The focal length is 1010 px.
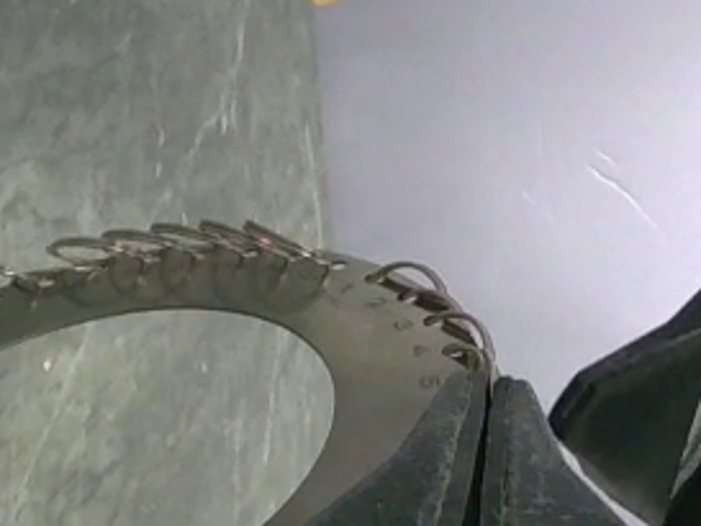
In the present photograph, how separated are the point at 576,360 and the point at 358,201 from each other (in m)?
0.207

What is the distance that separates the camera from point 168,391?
0.437 m

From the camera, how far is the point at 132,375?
0.406 m

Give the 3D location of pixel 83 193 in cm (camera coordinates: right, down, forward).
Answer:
(-9.2, -2.4, 37.5)

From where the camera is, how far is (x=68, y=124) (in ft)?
1.205

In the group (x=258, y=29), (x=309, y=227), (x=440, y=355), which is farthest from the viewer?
(x=309, y=227)

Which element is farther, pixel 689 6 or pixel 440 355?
pixel 689 6

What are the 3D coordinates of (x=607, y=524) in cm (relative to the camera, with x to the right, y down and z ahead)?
(2.2, 2.3, 8.5)

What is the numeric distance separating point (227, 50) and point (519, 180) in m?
0.292

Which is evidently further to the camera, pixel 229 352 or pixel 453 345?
pixel 229 352

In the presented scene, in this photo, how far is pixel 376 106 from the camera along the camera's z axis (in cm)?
75.9

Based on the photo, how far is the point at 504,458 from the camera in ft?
0.343

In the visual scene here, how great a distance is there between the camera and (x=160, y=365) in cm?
43.2

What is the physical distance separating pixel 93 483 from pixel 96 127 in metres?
0.128

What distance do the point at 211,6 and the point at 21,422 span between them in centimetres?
25.2

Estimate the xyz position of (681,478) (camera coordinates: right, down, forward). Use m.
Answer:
(0.079, 0.052, 0.230)

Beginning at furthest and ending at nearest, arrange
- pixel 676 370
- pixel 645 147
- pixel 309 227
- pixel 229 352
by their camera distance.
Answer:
pixel 645 147, pixel 309 227, pixel 229 352, pixel 676 370

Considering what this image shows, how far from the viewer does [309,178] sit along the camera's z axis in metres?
0.670

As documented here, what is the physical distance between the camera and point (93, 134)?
0.386 metres

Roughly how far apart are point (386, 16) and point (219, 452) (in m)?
0.380

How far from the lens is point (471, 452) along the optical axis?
11.5 cm

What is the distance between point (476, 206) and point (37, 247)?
0.457 m
